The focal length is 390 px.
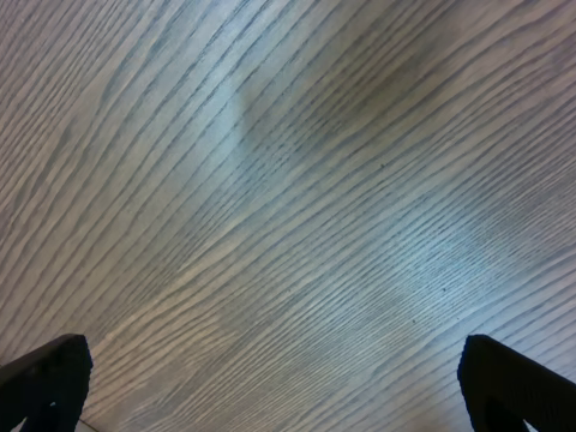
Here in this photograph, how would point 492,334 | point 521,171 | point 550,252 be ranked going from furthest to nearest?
point 492,334 → point 550,252 → point 521,171

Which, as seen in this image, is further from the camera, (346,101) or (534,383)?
(346,101)

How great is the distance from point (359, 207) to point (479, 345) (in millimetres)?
173

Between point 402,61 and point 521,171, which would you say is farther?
point 521,171

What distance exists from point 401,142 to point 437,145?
0.072 feet

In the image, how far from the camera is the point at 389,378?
0.317m

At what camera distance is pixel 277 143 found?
0.244m

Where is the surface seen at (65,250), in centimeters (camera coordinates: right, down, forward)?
(-16.5, 2.5, 28.0)

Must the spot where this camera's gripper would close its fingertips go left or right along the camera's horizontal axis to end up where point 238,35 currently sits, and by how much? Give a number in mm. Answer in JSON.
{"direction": "left", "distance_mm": 24}

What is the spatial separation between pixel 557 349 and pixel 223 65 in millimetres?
313

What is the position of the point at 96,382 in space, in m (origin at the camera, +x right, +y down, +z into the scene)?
(-0.168, 0.146, 0.333)

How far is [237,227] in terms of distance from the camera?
268mm

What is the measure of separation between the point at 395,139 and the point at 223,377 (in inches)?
9.16

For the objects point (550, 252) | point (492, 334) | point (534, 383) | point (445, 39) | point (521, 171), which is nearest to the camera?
point (534, 383)

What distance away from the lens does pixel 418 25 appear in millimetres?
215

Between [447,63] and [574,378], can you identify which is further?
[574,378]

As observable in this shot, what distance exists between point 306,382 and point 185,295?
0.124 metres

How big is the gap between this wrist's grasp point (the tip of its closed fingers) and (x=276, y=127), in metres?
0.170

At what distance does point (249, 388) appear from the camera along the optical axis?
327 mm

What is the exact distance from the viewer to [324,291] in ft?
0.937

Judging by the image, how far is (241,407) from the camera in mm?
337

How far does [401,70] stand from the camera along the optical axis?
0.224m

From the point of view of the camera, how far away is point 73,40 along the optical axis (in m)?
0.222

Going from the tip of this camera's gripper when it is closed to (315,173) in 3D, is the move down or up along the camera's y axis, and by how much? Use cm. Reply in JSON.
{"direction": "up", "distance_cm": 6.2}

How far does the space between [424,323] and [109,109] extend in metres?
0.264

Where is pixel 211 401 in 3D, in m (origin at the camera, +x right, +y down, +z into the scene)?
(-0.067, 0.161, 0.335)

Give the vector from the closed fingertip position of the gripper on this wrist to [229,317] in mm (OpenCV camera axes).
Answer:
(-40, 44, 204)
